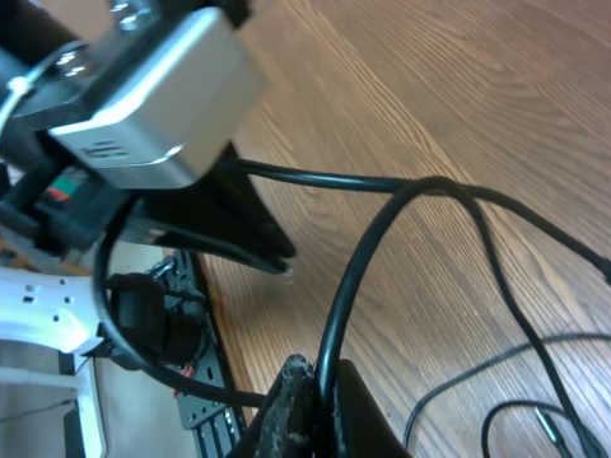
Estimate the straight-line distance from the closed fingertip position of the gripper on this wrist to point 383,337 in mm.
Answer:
361

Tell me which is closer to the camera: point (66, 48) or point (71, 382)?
point (66, 48)

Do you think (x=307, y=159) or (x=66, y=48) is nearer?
(x=66, y=48)

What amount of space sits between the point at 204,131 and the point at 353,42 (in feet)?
2.040

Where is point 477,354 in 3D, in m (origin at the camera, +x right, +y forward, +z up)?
(0.165, 0.386, -0.120)

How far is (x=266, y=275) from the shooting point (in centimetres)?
54.9

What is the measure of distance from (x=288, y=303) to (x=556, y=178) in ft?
1.094

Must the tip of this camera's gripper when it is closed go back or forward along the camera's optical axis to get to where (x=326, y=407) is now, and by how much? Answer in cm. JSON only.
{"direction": "back", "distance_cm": 1.8}

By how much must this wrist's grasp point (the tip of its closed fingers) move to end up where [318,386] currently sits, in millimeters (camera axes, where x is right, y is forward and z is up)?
(-3, -15, 4)

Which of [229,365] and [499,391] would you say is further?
[229,365]

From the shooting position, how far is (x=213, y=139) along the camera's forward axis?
104mm

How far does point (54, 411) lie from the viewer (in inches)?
75.86

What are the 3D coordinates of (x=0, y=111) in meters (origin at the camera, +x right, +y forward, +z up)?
(-0.103, 0.144, 0.040)

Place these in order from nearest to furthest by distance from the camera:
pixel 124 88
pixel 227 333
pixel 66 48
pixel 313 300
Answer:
pixel 124 88 < pixel 66 48 < pixel 313 300 < pixel 227 333

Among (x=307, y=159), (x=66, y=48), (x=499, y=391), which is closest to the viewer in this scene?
(x=66, y=48)

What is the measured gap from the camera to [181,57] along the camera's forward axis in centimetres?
9.4

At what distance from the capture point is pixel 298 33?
2.395 feet

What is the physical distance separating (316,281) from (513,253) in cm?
22.5

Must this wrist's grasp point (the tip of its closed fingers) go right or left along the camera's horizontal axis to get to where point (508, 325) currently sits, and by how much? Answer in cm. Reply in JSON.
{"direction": "right", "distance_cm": 18.8}

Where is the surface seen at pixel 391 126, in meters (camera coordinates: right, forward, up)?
(0.115, 0.545, 0.137)

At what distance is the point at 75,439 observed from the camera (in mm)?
1769

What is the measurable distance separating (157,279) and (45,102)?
1.661ft

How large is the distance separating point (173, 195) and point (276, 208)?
0.434 metres

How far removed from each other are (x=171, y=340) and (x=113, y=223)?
1.181ft

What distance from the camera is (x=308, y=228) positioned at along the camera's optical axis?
546 mm

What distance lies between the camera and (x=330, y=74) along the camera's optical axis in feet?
2.117

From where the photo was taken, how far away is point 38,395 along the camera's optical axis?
2025 millimetres
